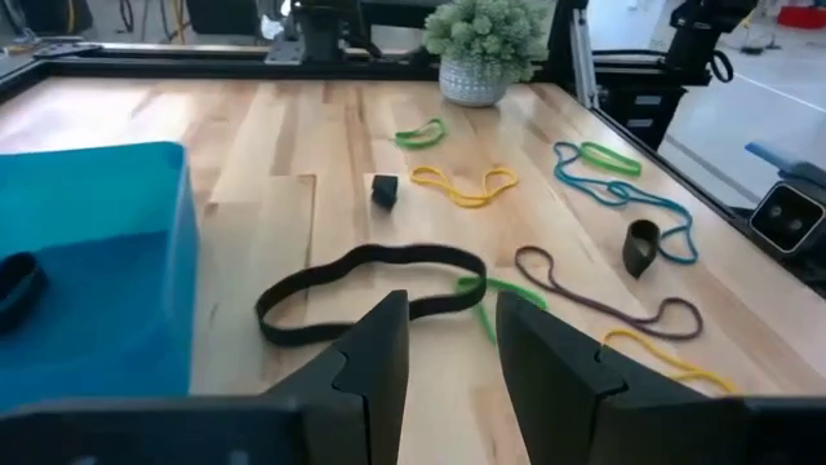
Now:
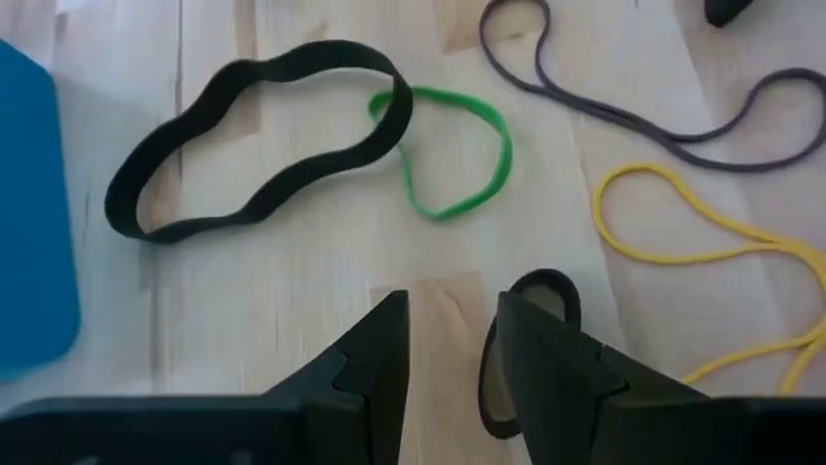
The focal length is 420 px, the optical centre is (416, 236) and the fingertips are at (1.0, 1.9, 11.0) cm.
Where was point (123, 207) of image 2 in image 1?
[260, 312]
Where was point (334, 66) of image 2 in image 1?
[431, 260]
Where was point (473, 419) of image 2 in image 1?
out of view
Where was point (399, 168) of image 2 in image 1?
[478, 319]
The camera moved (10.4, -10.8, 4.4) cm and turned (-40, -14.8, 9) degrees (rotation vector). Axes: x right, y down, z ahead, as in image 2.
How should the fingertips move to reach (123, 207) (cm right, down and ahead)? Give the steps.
Match in image 1: (260, 312)
Lens distortion: small
Without the rotation = (260, 312) rotated by (40, 14.8, -9) degrees = (358, 18)
Disparity in x = 358 − 123 = 235 px
Pixels from centre = 358 − 416 = -58 px
Depth = (focal length × move right − pixels from centre × move ahead) ÷ disparity = (420 × 10.4 − (-58) × 4.4) ÷ 235 = (4368 − (-255.2)) ÷ 235 = 4623.2 ÷ 235 = 19.7 cm
Right of the camera ≈ -14.0 cm
Down from the camera ≈ -1.4 cm
Offset = (right, down, depth) − fingertips = (-14.0, -1.4, 19.7) − (1.0, 1.9, 11.0) = (-15.0, -3.3, 8.7) cm
Would closing now pinch that exact spot? no
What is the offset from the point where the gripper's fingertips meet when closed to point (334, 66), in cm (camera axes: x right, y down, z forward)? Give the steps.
Match in image 1: (431, 260)
Lens distortion: small
Without the rotation = (431, 260) rotated by (40, 14.8, -9) degrees = (542, -101)
Disparity in x = 542 − 334 = 208 px
Pixels from centre = 542 − 416 = 126 px
Depth = (focal length × move right − pixels from centre × move ahead) ÷ disparity = (420 × 10.4 − 126 × 4.4) ÷ 208 = (4368 − 554.4) ÷ 208 = 3813.6 ÷ 208 = 18.3 cm
Right of the camera = (x − centre x) × depth ÷ focal length = (334 − 416) × 18.3 ÷ 420 = -3.6 cm
Down from the camera = (y − centre y) × depth ÷ focal length = (66 − 236) × 18.3 ÷ 420 = -7.4 cm
Offset = (right, down, depth) − fingertips = (-3.6, -7.4, 18.3) − (1.0, 1.9, 11.0) = (-4.6, -9.3, 7.3) cm
Would closing now pinch that exact spot? no
